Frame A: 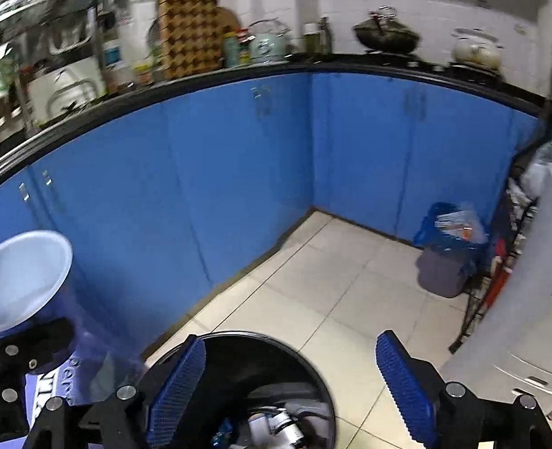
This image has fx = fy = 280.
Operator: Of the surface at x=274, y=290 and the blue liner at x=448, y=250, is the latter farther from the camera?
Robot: no
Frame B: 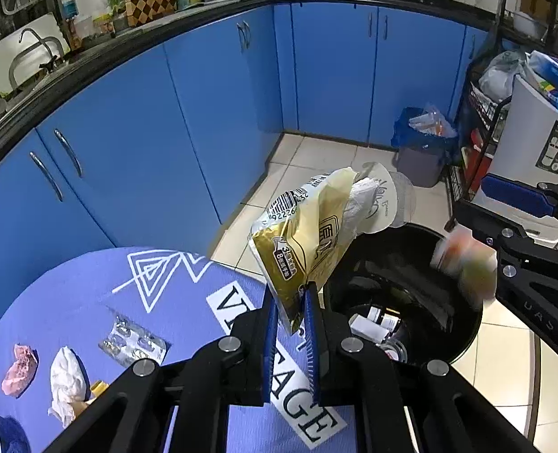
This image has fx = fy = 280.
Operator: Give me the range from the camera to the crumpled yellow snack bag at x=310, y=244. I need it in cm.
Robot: about 10.2 cm
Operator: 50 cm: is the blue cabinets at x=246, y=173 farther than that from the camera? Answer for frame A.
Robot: yes
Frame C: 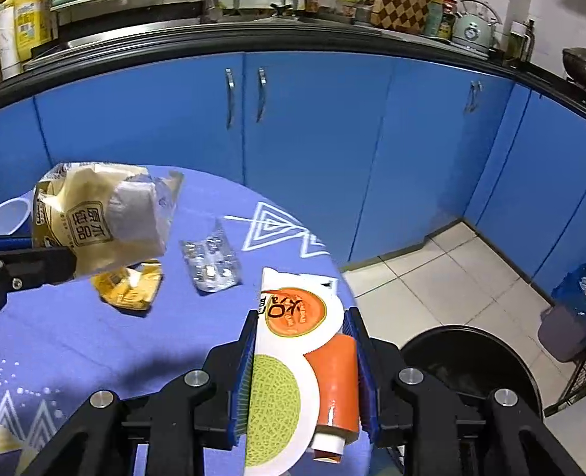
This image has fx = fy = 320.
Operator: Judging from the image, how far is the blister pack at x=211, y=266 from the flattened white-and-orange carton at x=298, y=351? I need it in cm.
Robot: about 22.6 cm
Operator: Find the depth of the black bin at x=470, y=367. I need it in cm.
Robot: about 36.4 cm
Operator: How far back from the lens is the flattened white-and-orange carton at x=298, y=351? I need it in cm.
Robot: about 9.3 cm
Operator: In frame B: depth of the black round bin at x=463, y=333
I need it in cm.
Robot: about 29.2 cm
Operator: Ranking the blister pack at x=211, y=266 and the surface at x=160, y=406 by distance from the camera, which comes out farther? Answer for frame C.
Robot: the blister pack at x=211, y=266
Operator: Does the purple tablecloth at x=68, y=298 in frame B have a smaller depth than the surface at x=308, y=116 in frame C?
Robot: yes
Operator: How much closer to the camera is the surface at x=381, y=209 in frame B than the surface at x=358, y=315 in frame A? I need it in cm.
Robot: 77.8 cm
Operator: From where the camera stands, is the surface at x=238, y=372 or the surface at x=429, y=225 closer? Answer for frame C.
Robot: the surface at x=238, y=372
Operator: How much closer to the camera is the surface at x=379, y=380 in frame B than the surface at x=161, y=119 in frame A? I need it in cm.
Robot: 59.1 cm
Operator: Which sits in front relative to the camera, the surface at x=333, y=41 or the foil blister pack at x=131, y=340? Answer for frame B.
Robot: the foil blister pack at x=131, y=340
